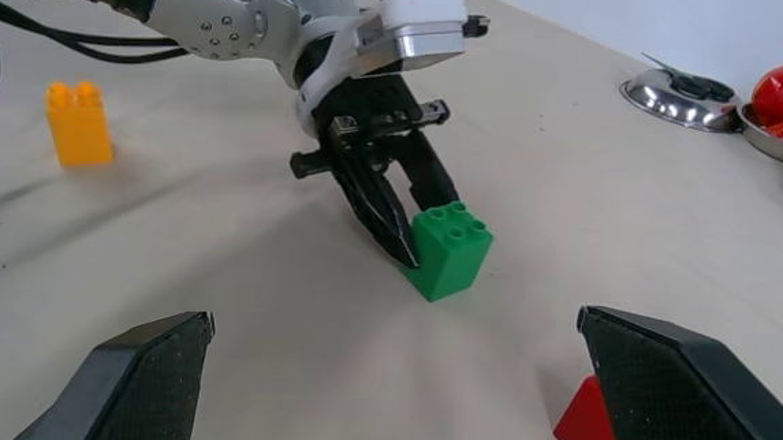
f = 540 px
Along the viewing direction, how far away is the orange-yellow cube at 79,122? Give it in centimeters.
Somewhere near 31.2 centimeters.

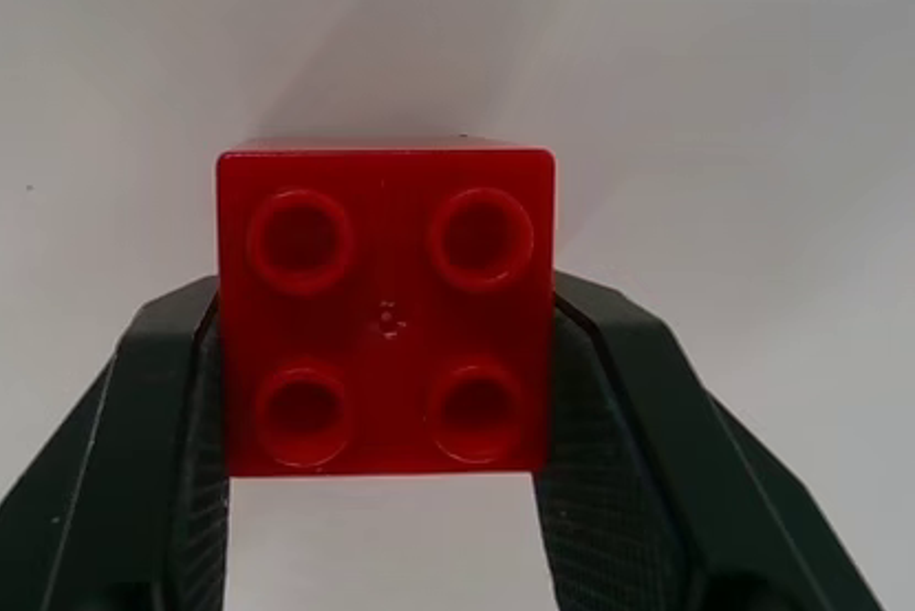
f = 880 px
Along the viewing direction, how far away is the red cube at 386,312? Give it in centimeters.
Somewhere near 8.2 centimeters.

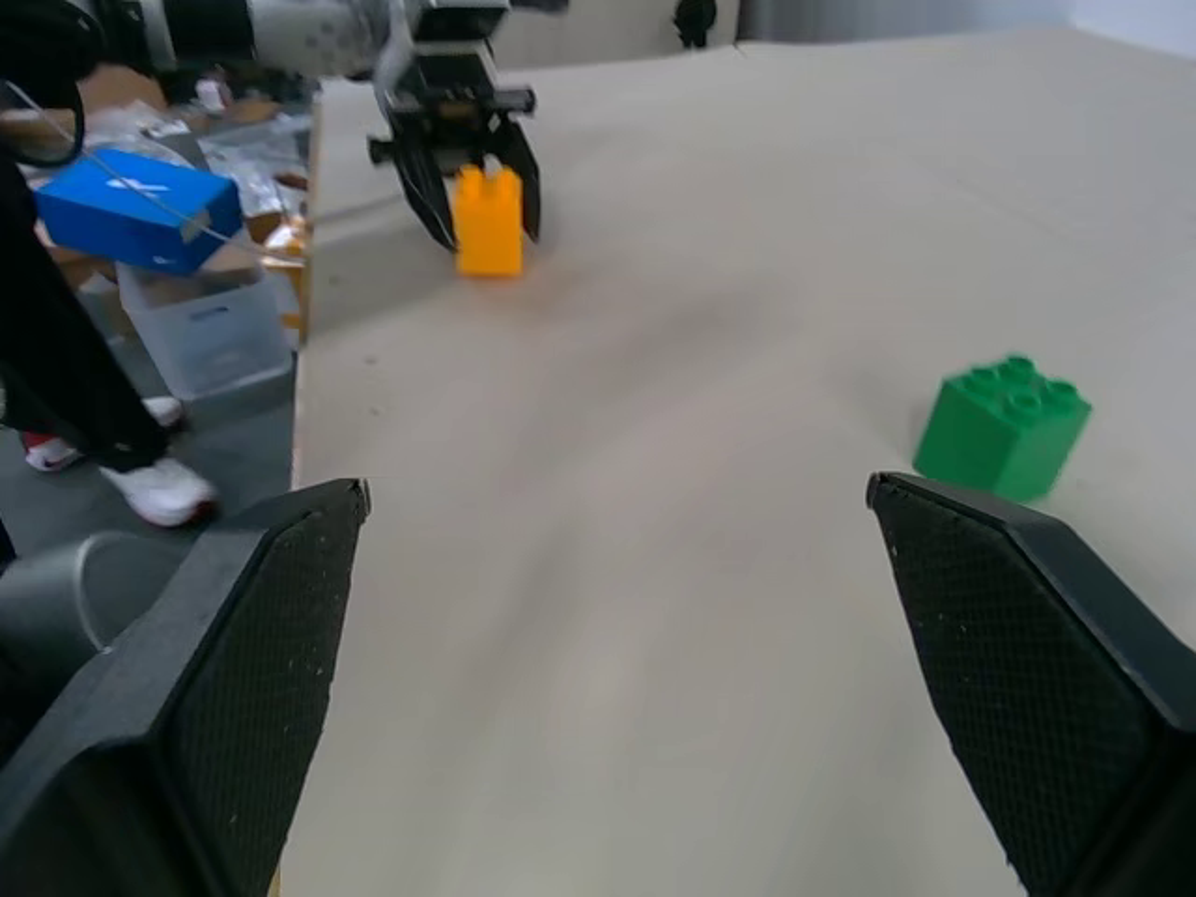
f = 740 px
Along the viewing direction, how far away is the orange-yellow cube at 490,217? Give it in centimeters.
Somewhere near 34.0 centimeters.

